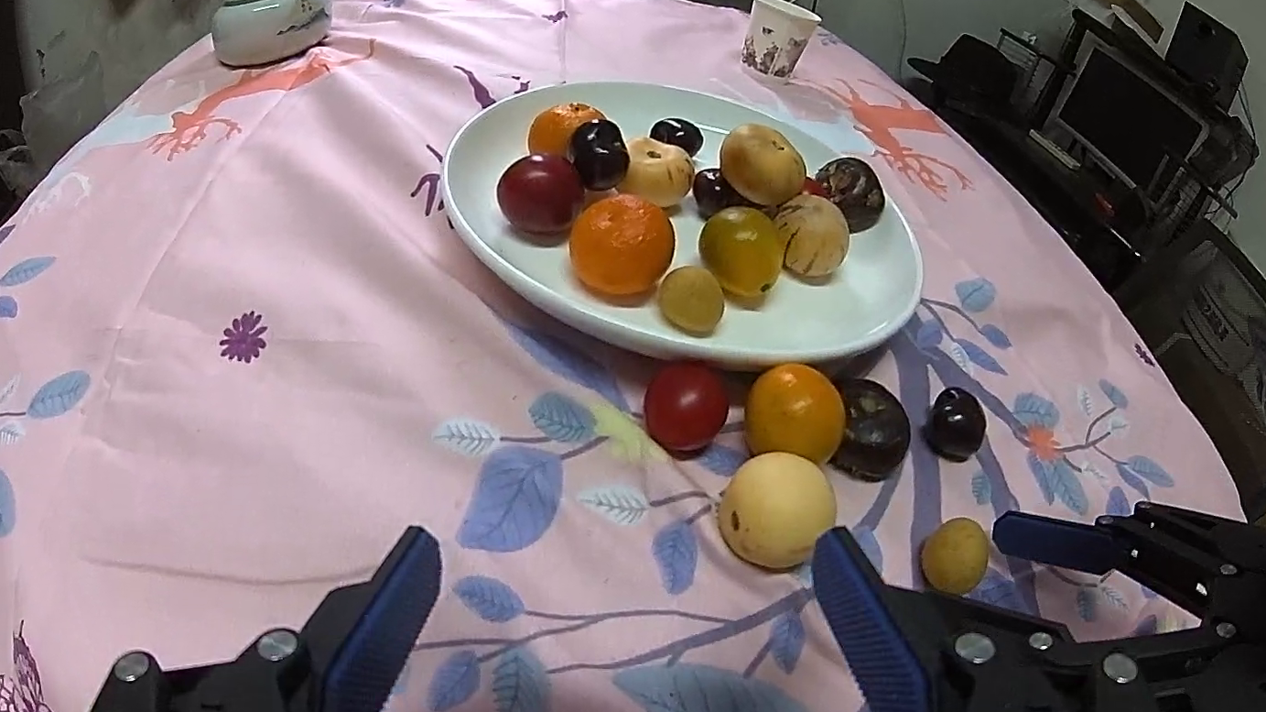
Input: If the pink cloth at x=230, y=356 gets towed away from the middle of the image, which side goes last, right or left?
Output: right
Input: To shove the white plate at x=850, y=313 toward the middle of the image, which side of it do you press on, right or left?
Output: right
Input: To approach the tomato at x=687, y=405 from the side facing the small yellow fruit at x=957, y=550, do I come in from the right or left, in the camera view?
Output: right
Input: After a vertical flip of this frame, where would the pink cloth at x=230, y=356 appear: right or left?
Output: left
